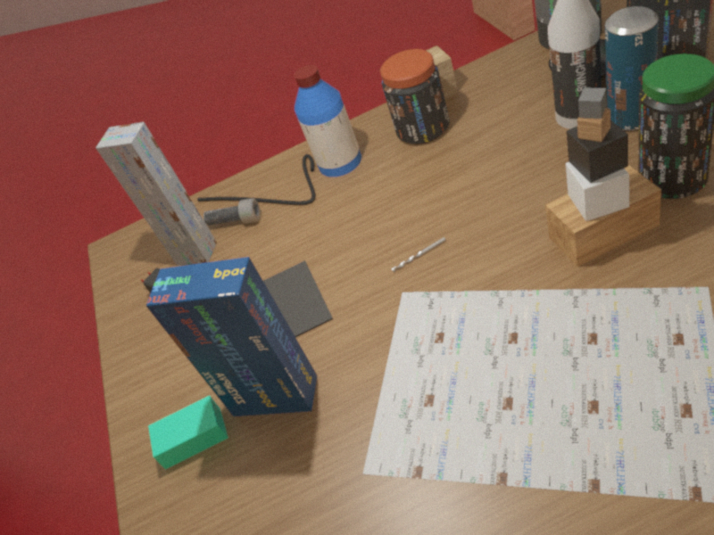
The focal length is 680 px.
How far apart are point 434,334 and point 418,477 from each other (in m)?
0.153

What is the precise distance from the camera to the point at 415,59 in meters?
0.854

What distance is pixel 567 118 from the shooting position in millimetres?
831

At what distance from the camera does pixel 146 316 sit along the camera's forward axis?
827 mm

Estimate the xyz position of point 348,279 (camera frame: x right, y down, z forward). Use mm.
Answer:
(-10, 14, 772)

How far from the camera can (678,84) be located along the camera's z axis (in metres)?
0.627

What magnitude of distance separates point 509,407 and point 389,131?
0.471 meters

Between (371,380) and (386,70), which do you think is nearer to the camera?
(371,380)

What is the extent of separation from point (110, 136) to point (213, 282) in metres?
0.293

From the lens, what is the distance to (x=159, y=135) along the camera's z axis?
2434 mm

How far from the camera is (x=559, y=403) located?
0.595 metres

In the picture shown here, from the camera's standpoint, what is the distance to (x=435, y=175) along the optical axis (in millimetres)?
853

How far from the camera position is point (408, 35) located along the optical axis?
241.5 centimetres

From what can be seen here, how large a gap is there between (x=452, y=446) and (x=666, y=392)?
0.187m

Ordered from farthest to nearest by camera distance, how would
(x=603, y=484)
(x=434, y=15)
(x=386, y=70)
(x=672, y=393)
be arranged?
(x=434, y=15)
(x=386, y=70)
(x=672, y=393)
(x=603, y=484)

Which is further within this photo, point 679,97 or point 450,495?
point 679,97

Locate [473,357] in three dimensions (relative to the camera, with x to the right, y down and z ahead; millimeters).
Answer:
(112, 86, 653)
